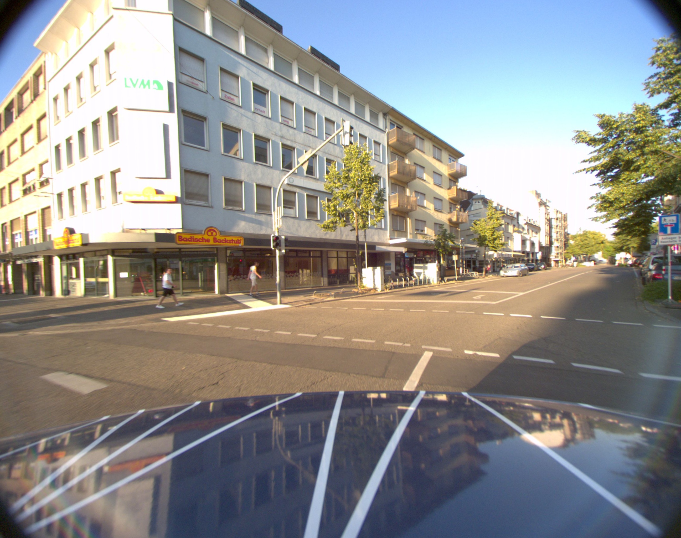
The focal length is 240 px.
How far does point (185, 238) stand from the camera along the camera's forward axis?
10769 millimetres

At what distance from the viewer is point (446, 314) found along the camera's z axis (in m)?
8.26

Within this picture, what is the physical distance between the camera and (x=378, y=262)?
2294 centimetres

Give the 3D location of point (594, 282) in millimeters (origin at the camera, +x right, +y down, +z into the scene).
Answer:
(17746, 779, 16800)

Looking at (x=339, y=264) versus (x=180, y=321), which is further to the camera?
(x=339, y=264)

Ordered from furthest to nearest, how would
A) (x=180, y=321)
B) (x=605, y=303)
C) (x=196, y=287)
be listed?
(x=196, y=287)
(x=605, y=303)
(x=180, y=321)

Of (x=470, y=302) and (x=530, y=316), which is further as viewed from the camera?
(x=470, y=302)

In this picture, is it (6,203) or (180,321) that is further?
(6,203)

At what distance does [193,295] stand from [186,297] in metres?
2.66

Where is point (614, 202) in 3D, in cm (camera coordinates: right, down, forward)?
(1108, -280, 973)

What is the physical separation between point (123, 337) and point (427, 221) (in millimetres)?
26832

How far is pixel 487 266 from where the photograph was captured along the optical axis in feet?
115

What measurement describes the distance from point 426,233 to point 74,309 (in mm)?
27686

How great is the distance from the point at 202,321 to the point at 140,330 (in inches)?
65.5

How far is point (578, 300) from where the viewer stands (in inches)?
403

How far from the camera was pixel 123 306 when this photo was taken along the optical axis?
11.2m

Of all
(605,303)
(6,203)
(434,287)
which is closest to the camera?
(605,303)

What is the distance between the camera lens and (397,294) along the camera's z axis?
48.3 ft

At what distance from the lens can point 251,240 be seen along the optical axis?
1439 centimetres

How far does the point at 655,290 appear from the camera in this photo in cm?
884

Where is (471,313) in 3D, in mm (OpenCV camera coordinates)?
(4440, 1426, 8152)

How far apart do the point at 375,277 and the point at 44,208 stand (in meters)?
23.6

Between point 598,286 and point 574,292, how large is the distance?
466 centimetres
